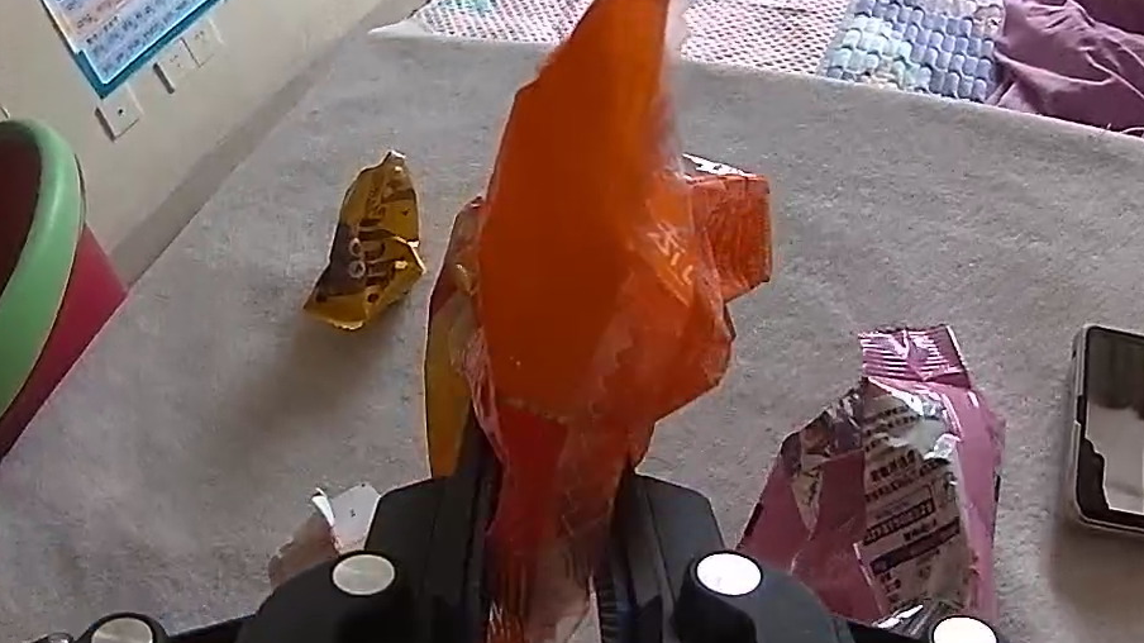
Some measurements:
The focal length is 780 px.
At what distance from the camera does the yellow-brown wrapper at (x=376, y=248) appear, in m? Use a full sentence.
The yellow-brown wrapper at (x=376, y=248) lies at roughly 0.285m from the camera.
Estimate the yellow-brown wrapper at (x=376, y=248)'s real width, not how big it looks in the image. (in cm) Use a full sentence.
The yellow-brown wrapper at (x=376, y=248) is roughly 3.5cm across.
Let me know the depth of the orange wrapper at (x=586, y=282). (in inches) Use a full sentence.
The orange wrapper at (x=586, y=282) is at a depth of 3.0in.
